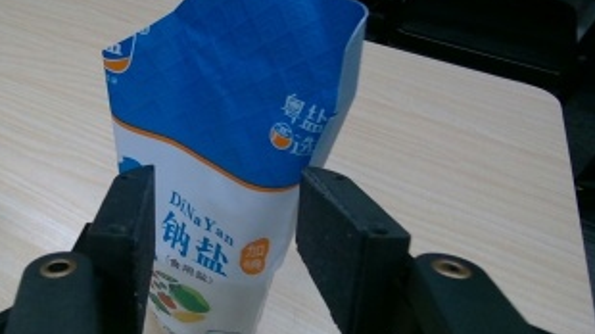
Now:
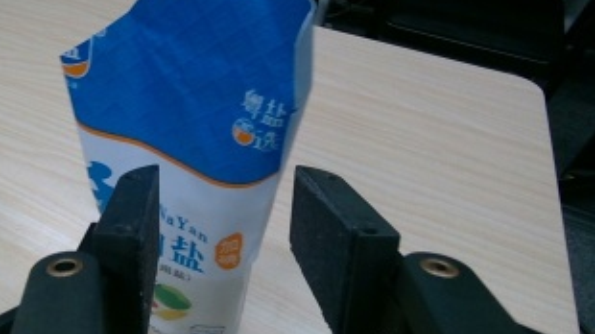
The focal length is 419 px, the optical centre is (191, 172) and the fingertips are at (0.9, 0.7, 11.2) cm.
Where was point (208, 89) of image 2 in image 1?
[248, 91]
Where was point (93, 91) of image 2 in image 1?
[131, 87]
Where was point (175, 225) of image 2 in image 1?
[202, 226]
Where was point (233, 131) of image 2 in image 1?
[270, 135]
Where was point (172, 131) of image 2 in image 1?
[207, 132]
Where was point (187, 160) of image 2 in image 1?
[219, 161]
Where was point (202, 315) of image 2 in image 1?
[220, 320]
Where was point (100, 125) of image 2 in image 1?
[136, 122]
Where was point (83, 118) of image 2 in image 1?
[119, 113]
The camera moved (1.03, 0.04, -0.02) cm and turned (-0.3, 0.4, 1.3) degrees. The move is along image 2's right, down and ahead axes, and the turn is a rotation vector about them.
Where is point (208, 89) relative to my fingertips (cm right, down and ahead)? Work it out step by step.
Match in image 1: (248, 91)
Lens distortion: small
With the camera's turn undone = (248, 91) rotated by (0.3, -0.4, -1.3) degrees = (243, 88)
Shift in x = 243 - 208 = 35 px
Pixels from centre = 243 - 191 = 52 px
Depth = (focal length × move right - pixels from centre × move ahead) / shift = (419 × 1.03 - 52 × (-0.02)) / 35 = (431.57 - (-1.04)) / 35 = 432.61 / 35 = 12.4 cm
Right of the camera = (x - centre x) × depth / focal length = (208 - 191) × 12.4 / 419 = 0.5 cm
Down from the camera = (y - centre y) × depth / focal length = (89 - 172) × 12.4 / 419 = -2.5 cm
Offset = (right, down, depth) - fingertips = (0.5, -2.5, 12.4) - (0.9, 0.7, 11.2) = (-0.4, -3.2, 1.2) cm
Between the fingers? no
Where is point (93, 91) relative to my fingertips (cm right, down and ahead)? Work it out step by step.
Match in image 1: (131, 87)
Lens distortion: small
With the camera's turn undone = (131, 87) rotated by (0.3, -0.4, -1.3) degrees = (126, 86)
Shift in x = 126 - 93 = 33 px
Pixels from centre = 126 - 191 = -65 px
Depth = (focal length × move right - pixels from centre × move ahead) / shift = (419 × 1.03 - (-65) × (-0.02)) / 33 = (431.57 - 1.3) / 33 = 430.27 / 33 = 13.0 cm
Right of the camera = (x - centre x) × depth / focal length = (93 - 191) × 13.0 / 419 = -3.0 cm
Down from the camera = (y - centre y) × depth / focal length = (91 - 172) × 13.0 / 419 = -2.5 cm
Offset = (right, down, depth) - fingertips = (-3.0, -2.5, 13.0) - (0.9, 0.7, 11.2) = (-3.9, -3.2, 1.8) cm
Between the fingers? no
